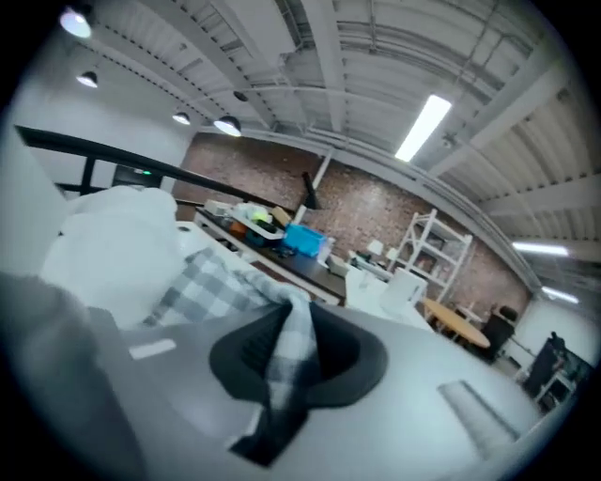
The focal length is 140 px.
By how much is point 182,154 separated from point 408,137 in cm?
706.6

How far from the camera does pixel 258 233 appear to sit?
0.805 meters

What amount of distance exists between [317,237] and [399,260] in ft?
5.930

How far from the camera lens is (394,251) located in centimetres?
199.6

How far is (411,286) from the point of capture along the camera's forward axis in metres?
0.615

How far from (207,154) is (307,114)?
12.406 feet

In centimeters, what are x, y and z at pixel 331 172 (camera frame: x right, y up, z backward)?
(59.7, 130.4, -280.4)

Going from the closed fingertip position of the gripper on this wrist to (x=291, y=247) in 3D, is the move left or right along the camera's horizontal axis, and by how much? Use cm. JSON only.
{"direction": "left", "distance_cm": 7.3}

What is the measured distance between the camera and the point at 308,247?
3.406 feet

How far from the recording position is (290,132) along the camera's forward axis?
310.6cm

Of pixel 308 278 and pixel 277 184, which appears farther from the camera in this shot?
pixel 277 184

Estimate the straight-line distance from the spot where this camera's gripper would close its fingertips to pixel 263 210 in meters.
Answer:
0.862

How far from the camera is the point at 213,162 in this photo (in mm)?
3815

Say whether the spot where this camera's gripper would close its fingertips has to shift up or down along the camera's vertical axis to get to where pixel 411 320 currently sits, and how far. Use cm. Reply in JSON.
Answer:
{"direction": "down", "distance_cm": 42.9}

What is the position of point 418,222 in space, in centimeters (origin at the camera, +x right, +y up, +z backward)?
(216.7, 23.1, -221.8)

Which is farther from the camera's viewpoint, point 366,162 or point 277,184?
point 277,184

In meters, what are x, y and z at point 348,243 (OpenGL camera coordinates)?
(0.916, -0.183, -2.721)

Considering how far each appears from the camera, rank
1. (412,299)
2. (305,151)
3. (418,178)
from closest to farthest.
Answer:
(412,299)
(418,178)
(305,151)

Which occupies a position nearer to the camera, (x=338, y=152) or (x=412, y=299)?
(x=412, y=299)

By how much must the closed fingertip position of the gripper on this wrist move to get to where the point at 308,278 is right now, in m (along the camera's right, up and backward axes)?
(0.037, -0.167, -0.582)

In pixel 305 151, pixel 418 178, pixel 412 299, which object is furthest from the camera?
pixel 305 151

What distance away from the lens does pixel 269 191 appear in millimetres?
3221

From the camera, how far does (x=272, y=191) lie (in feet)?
10.484

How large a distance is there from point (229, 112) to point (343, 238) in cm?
485.1

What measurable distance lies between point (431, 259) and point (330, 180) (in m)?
2.627

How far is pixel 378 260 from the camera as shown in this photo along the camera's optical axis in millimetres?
2552

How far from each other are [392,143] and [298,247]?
268.3 centimetres
